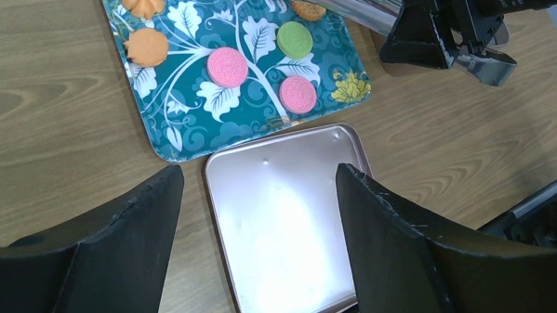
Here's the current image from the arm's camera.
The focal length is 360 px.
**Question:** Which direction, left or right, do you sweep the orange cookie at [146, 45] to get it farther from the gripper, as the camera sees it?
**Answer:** left

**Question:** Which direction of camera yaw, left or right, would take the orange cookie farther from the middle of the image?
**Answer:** right

